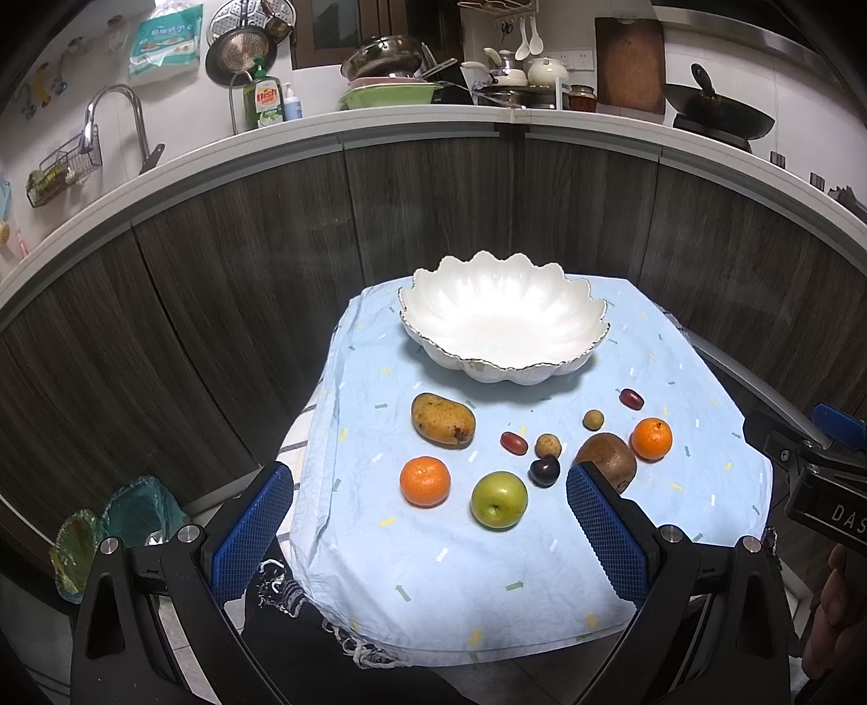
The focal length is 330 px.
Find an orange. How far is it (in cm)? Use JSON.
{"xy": [426, 480], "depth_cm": 26.9}
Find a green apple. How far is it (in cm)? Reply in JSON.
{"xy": [498, 502], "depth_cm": 24.2}
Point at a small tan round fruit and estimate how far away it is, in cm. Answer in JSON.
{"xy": [546, 444], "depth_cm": 30.2}
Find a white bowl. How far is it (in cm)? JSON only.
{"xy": [486, 316], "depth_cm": 50.2}
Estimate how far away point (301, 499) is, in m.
0.284
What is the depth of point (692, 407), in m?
0.330
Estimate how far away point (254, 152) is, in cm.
39.5
